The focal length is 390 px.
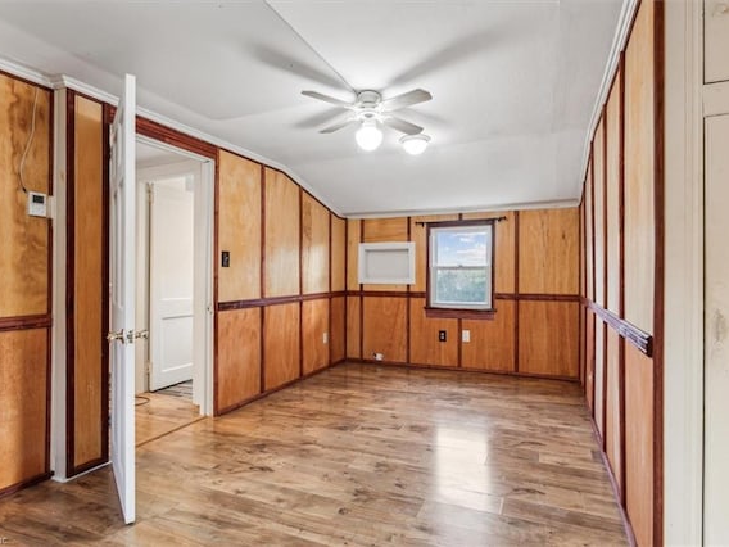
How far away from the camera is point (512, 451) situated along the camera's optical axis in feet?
8.70

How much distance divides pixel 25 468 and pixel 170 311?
7.46ft

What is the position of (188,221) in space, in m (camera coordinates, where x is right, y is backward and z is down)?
(-2.06, -4.65, -0.61)

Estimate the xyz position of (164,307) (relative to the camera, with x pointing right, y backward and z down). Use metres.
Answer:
(-2.17, -4.33, 0.37)

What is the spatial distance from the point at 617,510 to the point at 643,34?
2157 mm

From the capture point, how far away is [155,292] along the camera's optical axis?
4.21 metres

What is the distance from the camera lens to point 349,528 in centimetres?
188

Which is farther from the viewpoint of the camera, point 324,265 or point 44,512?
point 324,265

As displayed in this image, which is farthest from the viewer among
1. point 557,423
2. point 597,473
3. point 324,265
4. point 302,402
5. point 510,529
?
point 324,265

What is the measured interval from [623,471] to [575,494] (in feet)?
1.10

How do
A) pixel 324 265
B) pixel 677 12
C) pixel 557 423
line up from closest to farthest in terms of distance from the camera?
pixel 677 12 → pixel 557 423 → pixel 324 265

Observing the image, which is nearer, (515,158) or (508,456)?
(508,456)

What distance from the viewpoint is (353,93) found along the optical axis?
240cm

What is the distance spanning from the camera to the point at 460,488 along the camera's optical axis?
2.21 metres

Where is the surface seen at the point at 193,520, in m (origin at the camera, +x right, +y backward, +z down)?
(-0.84, -1.96, 1.22)

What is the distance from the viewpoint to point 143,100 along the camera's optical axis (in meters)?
2.60

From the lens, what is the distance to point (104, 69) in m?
2.21

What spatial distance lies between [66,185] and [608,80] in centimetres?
316

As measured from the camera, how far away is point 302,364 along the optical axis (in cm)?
452

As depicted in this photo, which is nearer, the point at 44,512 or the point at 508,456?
the point at 44,512

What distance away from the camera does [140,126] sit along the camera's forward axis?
9.00ft

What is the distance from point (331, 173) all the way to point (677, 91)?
3464mm

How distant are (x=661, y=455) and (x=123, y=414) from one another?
2.23 meters
